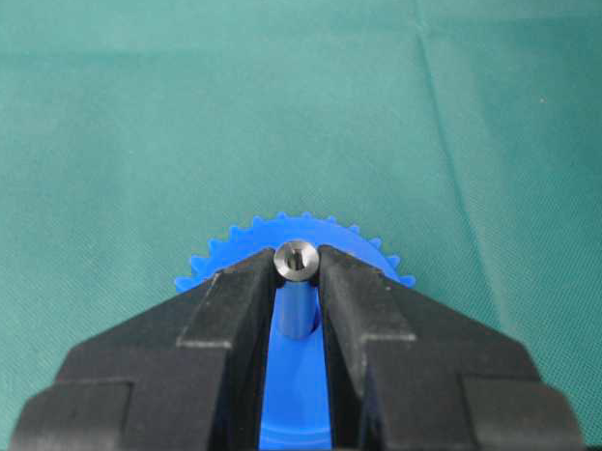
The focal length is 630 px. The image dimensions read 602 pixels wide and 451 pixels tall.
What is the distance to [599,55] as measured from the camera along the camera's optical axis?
0.316 meters

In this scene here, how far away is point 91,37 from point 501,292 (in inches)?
9.13

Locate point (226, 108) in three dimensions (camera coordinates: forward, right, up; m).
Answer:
(0.298, -0.035, 0.055)

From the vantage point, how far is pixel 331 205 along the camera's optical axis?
0.276 metres

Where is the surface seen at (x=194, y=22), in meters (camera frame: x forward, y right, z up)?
(0.322, -0.054, 0.104)

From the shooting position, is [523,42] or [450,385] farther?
[523,42]

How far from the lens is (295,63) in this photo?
0.311 metres

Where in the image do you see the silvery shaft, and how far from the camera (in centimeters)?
(296, 259), 15.8 centimeters

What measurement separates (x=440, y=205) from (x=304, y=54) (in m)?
0.103

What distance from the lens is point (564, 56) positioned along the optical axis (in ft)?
1.036

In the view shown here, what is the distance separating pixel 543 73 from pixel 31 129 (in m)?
0.247

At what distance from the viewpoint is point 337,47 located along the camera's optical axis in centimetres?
31.6

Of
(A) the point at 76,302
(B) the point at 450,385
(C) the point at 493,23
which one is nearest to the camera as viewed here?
(B) the point at 450,385

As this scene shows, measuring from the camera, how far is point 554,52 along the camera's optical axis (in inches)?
12.48

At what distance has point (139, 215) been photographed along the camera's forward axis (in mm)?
272

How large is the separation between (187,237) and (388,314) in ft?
0.593

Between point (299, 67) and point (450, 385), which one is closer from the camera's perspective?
point (450, 385)

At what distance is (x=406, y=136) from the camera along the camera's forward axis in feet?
0.960
